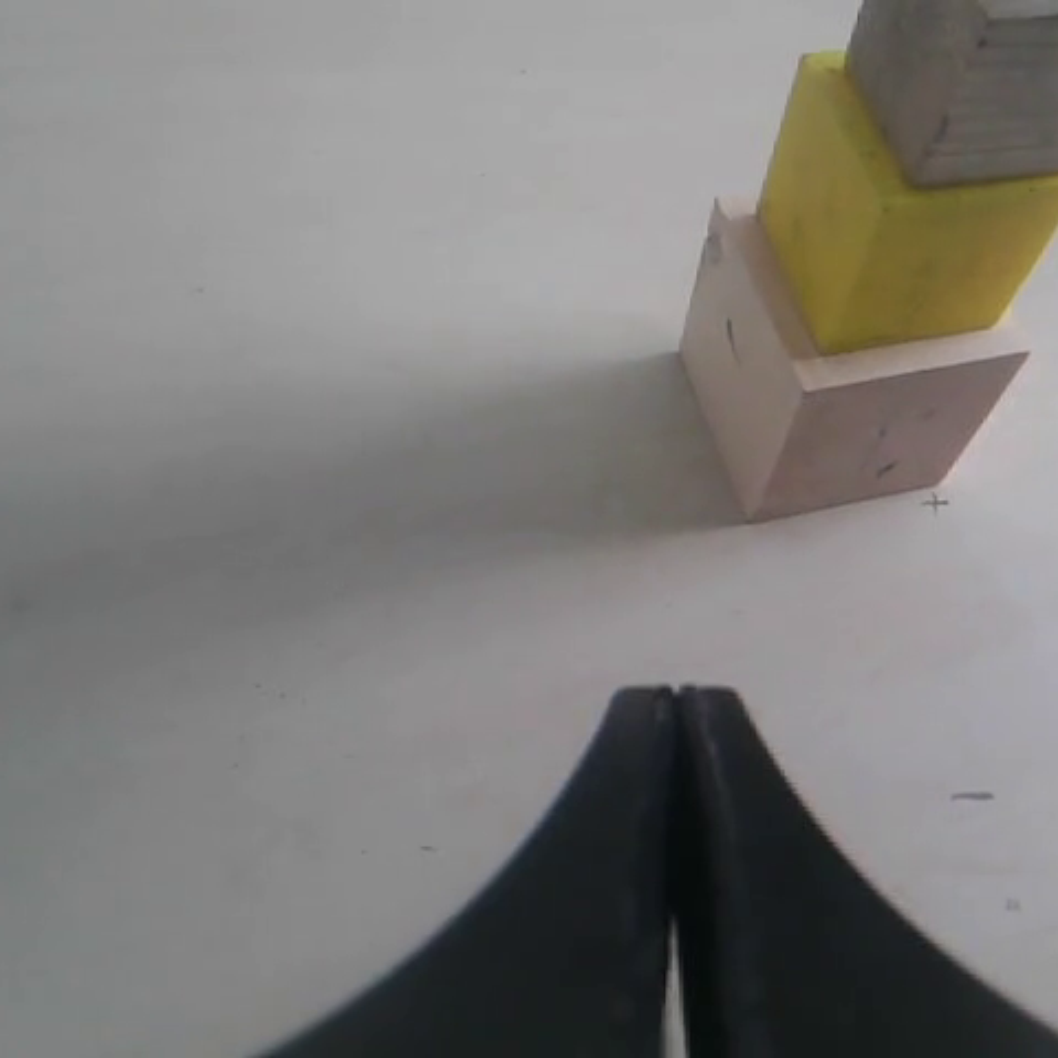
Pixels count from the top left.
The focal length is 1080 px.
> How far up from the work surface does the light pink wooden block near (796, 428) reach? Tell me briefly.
It's 3 in tall.
